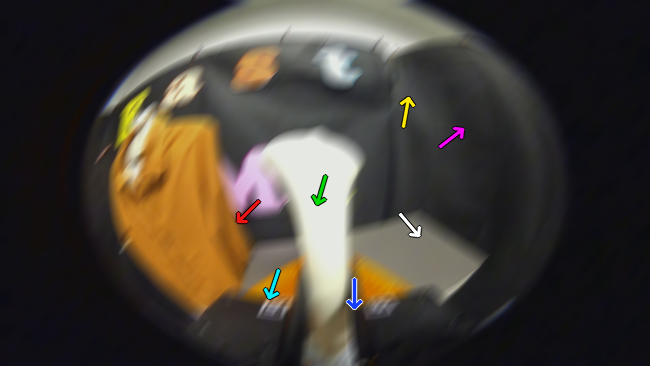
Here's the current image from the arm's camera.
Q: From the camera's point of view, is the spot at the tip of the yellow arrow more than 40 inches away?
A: No.
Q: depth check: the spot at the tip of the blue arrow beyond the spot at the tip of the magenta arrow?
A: No.
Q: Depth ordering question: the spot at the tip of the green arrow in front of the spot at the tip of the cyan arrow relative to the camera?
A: No.
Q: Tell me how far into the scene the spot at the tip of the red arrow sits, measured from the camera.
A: Somewhere near 13.0 inches.
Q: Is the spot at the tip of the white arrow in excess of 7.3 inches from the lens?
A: Yes.
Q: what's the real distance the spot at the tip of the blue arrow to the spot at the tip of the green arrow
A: About 3.2 inches.
